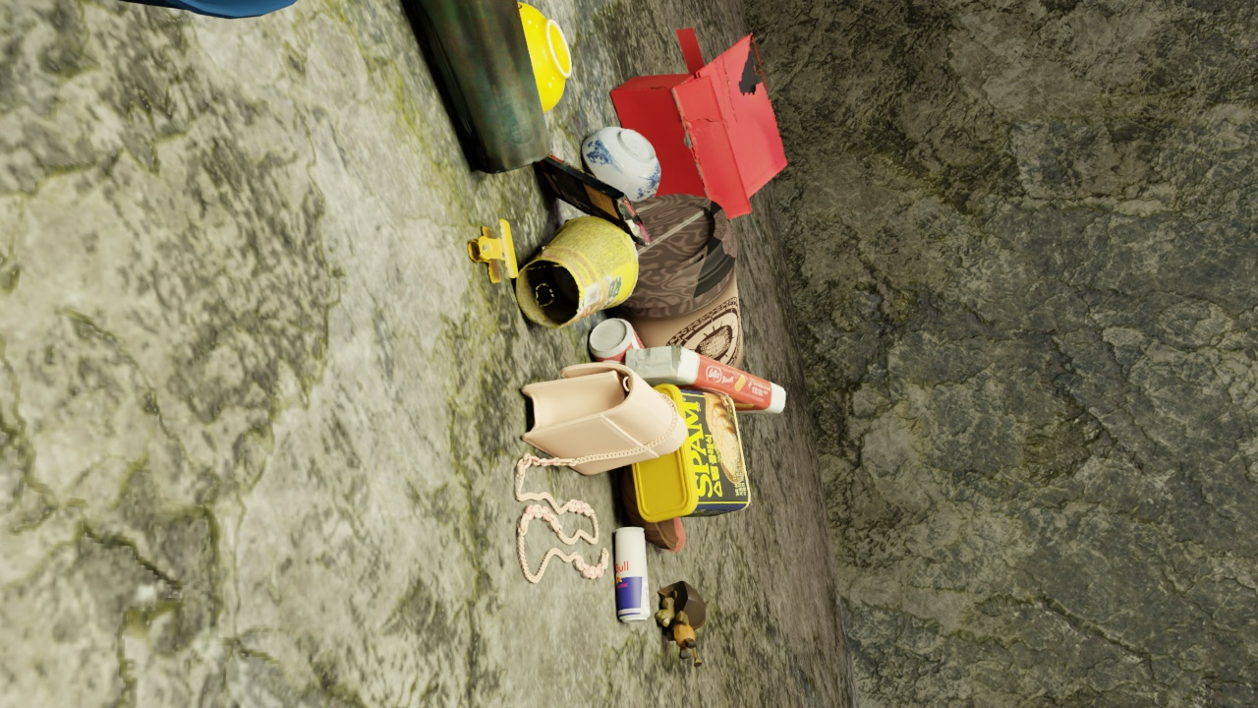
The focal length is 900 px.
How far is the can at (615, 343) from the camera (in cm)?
102.8
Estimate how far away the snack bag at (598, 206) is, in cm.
92.3
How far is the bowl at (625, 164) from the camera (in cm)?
112.7
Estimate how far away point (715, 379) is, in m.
1.016
